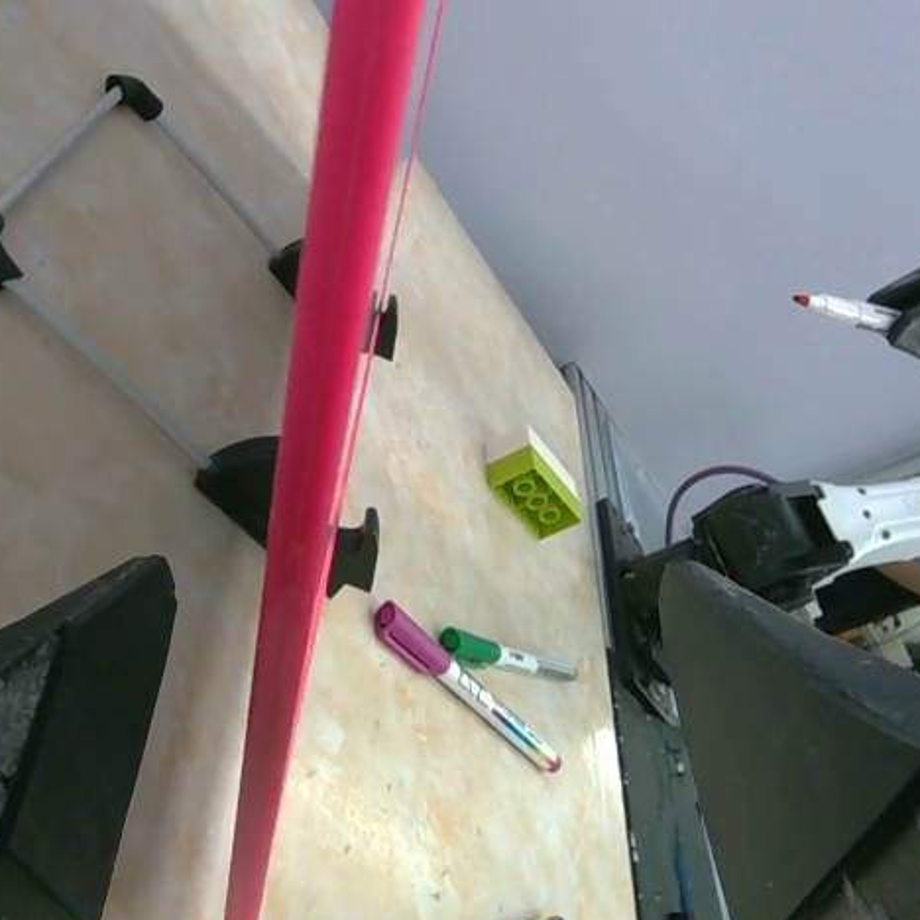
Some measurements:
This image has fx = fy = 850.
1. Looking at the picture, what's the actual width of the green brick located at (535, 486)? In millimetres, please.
42
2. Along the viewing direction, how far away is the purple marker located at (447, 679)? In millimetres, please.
358
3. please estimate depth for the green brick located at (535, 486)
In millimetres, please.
524
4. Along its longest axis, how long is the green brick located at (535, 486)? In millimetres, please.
74
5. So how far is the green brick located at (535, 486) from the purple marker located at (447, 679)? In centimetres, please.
19.4
